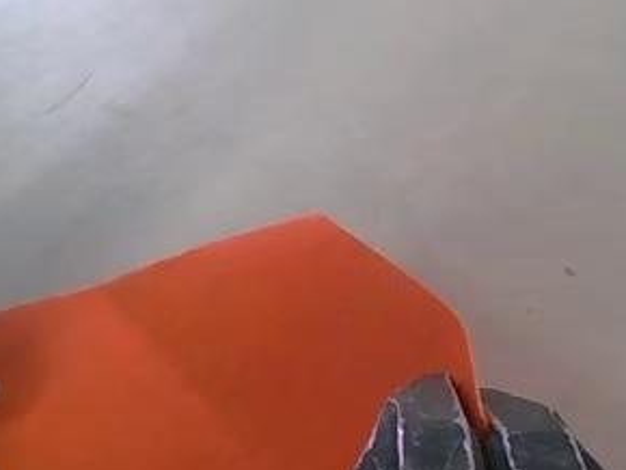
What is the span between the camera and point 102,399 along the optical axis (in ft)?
0.501

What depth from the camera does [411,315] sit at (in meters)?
0.133

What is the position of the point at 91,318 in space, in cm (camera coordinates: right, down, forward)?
(-4.3, 1.6, 16.9)

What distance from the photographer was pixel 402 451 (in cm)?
7.4

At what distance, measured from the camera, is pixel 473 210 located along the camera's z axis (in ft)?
0.536

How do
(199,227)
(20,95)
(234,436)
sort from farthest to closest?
1. (20,95)
2. (199,227)
3. (234,436)

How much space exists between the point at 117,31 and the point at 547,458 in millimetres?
266

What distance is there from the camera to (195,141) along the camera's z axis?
23.3 cm

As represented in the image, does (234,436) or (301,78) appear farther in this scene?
(301,78)

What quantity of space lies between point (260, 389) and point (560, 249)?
5.8cm

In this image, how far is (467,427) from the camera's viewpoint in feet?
0.255

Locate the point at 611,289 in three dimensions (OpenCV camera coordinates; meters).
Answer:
(0.050, 0.009, 0.136)

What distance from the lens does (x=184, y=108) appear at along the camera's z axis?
24.7 cm

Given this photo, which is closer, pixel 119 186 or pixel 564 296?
pixel 564 296

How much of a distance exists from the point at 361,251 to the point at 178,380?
0.128 feet

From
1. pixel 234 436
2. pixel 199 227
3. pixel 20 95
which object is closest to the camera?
pixel 234 436

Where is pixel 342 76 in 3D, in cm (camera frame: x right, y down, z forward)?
(0.8, -4.0, 22.0)

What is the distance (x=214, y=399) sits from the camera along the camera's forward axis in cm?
14.0

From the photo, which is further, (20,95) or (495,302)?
(20,95)

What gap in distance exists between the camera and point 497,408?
8.1 centimetres

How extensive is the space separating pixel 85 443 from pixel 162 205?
0.267 feet

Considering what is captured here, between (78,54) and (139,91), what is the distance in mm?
52

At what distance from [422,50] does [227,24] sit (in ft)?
0.265
